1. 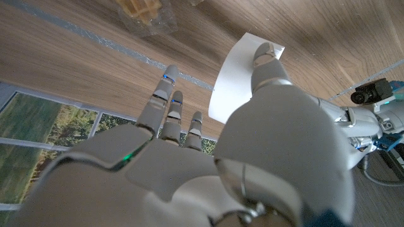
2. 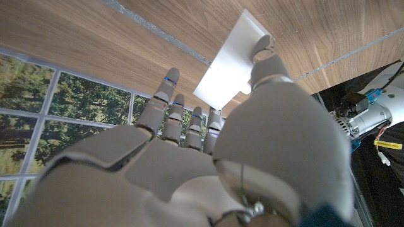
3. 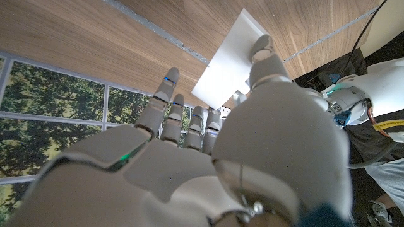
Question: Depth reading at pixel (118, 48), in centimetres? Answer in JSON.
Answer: {"answer_cm": 37.7}

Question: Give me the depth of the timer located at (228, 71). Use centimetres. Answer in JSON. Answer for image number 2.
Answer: {"answer_cm": 13.9}

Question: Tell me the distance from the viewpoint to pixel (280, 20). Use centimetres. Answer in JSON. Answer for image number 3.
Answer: {"answer_cm": 40.6}

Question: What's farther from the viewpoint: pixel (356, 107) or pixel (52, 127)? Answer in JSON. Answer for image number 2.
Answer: {"answer": "pixel (52, 127)"}

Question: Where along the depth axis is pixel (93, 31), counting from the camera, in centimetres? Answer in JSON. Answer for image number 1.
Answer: {"answer_cm": 29.4}

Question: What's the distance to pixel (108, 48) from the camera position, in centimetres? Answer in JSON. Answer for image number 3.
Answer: {"answer_cm": 37.1}

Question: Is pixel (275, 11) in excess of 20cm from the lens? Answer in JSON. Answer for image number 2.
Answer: {"answer": true}

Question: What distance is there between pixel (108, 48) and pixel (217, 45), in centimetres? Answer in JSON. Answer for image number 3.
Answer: {"answer_cm": 30.1}

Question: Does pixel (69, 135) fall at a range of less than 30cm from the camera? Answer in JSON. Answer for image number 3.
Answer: {"answer": false}

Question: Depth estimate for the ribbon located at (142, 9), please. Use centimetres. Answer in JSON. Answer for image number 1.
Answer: {"answer_cm": 24.9}

